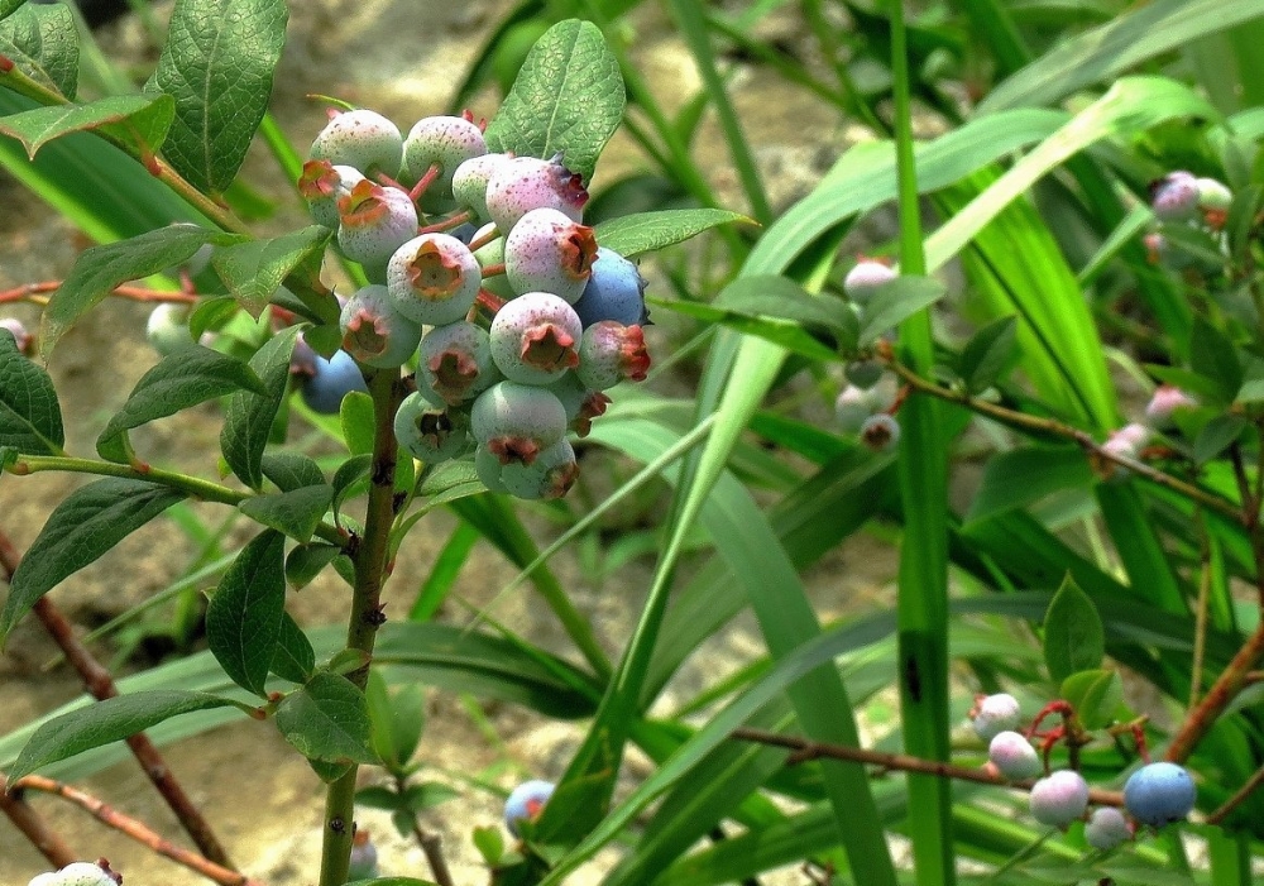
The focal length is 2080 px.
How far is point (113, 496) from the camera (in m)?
0.31
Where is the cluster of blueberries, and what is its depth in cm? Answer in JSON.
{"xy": [473, 296], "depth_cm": 27.7}
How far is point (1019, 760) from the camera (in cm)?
42.2
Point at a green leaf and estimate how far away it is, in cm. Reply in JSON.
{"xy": [118, 272], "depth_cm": 27.9}
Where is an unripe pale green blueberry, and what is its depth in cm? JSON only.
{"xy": [532, 190], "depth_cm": 27.8}
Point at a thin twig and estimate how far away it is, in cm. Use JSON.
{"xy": [899, 761], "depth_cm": 46.3}
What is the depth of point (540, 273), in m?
0.27
